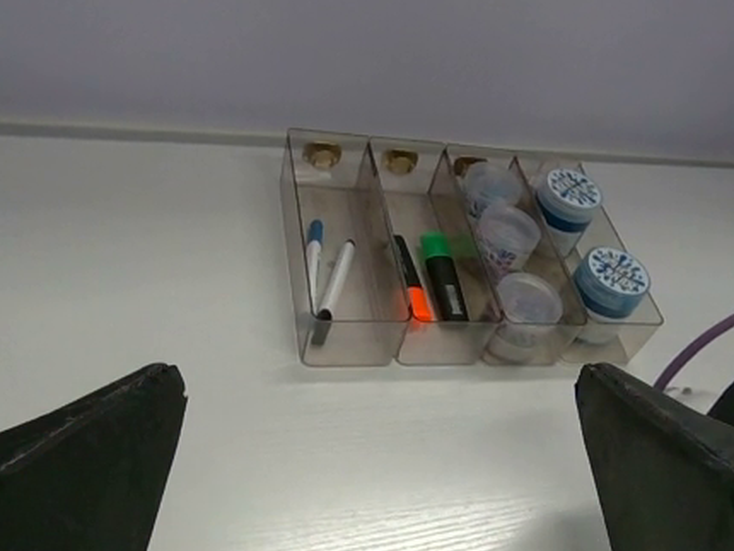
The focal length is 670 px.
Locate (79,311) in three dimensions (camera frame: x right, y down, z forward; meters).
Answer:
(-0.219, 0.028, 0.521)

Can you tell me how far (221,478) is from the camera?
0.453 metres

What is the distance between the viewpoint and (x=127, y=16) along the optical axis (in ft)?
2.065

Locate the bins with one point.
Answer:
(366, 350)

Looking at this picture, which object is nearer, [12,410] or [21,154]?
[12,410]

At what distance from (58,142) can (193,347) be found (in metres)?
0.269

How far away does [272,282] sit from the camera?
1.918ft

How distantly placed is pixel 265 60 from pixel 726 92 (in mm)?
601

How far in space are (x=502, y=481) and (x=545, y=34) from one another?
0.496 m

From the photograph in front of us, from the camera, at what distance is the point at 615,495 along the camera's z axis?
0.125 meters

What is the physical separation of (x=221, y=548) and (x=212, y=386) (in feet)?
0.404

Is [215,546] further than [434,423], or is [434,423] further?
[434,423]

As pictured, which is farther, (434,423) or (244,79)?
(244,79)

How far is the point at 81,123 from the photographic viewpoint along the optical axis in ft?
2.261

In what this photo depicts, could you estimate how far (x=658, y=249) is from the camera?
74.4 cm

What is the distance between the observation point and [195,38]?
0.657 meters

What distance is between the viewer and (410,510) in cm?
46.5

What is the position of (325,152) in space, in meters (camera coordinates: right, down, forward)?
(-0.040, -0.119, 0.662)
